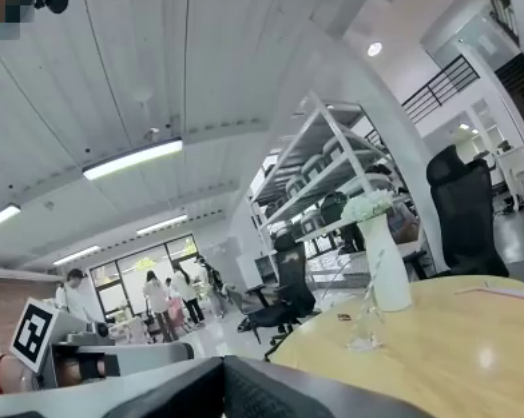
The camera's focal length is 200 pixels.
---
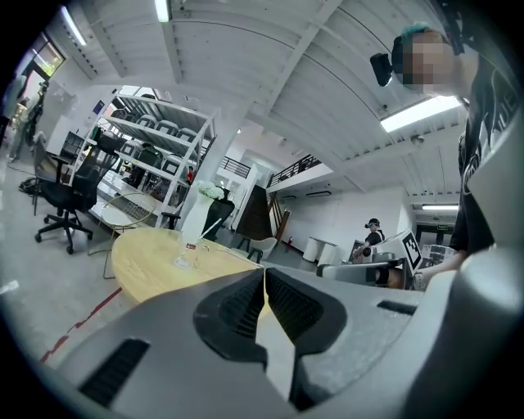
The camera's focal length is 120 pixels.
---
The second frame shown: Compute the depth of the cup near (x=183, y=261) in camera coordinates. 0.3 meters
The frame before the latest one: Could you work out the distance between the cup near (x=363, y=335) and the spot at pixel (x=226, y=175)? 4.3 meters
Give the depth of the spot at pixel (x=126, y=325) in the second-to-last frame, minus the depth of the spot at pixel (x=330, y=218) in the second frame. -1.9 meters
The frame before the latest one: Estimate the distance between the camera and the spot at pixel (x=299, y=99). 2.6 meters
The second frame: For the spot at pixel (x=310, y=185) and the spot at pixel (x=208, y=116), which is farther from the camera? The spot at pixel (x=310, y=185)
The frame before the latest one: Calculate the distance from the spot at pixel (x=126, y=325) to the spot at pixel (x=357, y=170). 3.1 meters
